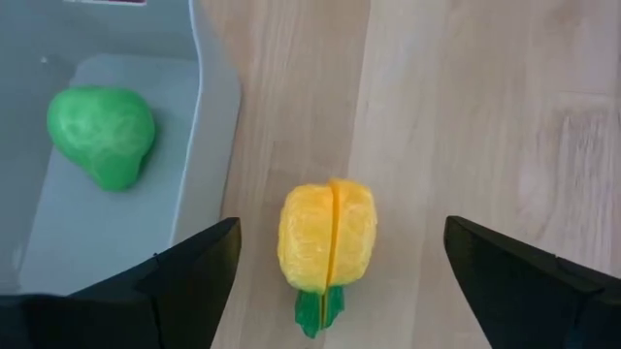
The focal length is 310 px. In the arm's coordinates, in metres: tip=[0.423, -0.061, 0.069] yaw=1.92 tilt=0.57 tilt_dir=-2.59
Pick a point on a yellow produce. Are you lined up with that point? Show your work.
Yellow produce: pixel (328, 236)
Where the gripper would land: (344, 230)
Error right in the image ≈ -0.007 m
Error up in the image ≈ -0.003 m
Image right, in the arm's axes = (cos(yaw), sin(yaw)) = (cos(1.92), sin(1.92)) = (-0.342, 0.940)
Image up, in the arm's axes = (-sin(yaw), cos(yaw)) = (-0.940, -0.342)
Move = error right × image right + error up × image up = -0.007 × (-0.342, 0.940) + (-0.003) × (-0.940, -0.342) = (0.005, -0.006) m
Target = tip + move = (0.423, -0.061) + (0.005, -0.006) = (0.428, -0.067) m
Distance to move = √(0.005² + (-0.006)²) = 0.008 m
Lined up (within 0.02 m)? 0.008 < 0.02, so yes
